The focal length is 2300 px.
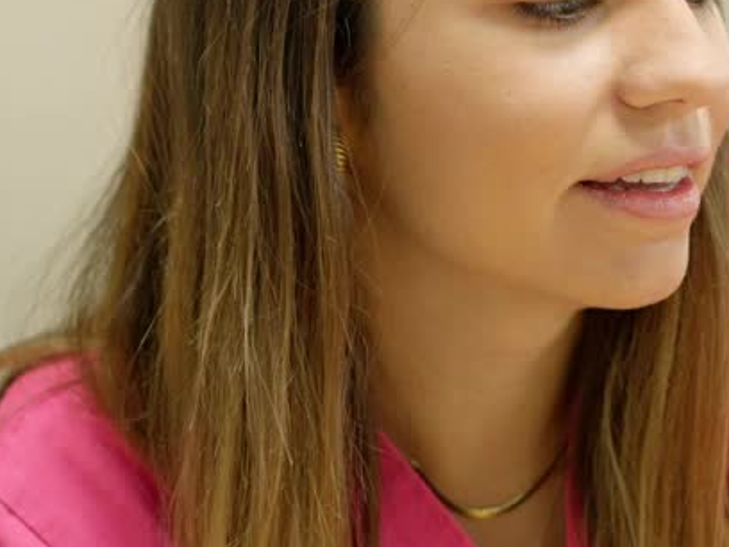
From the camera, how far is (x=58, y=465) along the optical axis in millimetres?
1544

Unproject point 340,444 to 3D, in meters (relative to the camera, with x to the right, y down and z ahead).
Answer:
(-0.02, 0.11, 1.54)

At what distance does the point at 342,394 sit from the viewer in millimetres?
1543

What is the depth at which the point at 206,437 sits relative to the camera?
152 centimetres

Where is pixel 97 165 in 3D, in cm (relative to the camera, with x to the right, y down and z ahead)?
(-42, -17, 359)

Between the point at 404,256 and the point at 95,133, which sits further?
the point at 95,133

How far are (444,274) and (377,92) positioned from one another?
5.6 inches

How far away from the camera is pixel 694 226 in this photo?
5.25ft

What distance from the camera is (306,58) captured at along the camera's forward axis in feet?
4.97

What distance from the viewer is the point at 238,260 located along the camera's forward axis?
153 cm

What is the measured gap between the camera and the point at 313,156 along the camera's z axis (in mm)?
1520

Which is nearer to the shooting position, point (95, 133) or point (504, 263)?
point (504, 263)

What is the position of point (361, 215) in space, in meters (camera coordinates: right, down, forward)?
(0.00, -0.04, 1.57)

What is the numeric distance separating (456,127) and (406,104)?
0.04 meters

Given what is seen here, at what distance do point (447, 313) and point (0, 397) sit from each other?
0.33 meters

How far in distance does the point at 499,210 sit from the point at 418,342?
0.18 m

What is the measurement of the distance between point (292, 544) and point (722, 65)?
0.41m

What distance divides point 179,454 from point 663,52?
1.36 ft

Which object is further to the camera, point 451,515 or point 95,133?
point 95,133

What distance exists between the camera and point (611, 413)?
5.36ft

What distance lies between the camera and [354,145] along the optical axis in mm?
1562
